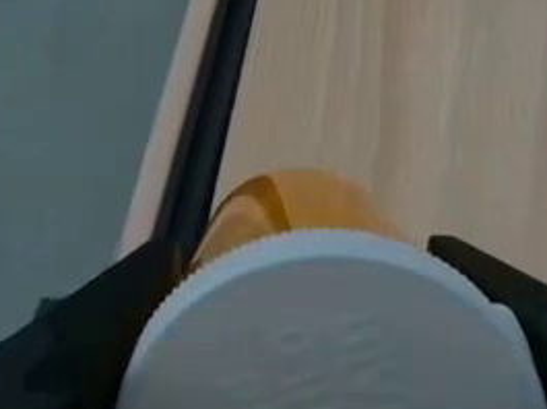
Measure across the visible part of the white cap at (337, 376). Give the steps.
Physical size ≈ 4.1 cm
Opposite edges: (124, 376), (537, 376)
Size in pixels = 537 - 124 = 413 px
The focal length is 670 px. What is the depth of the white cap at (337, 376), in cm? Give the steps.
Distance = focal length * physical size / size in pixels = 670 * 4.1 / 413 = 6.7 cm
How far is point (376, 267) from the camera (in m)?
0.065
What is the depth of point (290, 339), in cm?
6.5
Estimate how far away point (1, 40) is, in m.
1.354
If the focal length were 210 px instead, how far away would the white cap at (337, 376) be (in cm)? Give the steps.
Distance = focal length * physical size / size in pixels = 210 * 4.1 / 413 = 2.1 cm
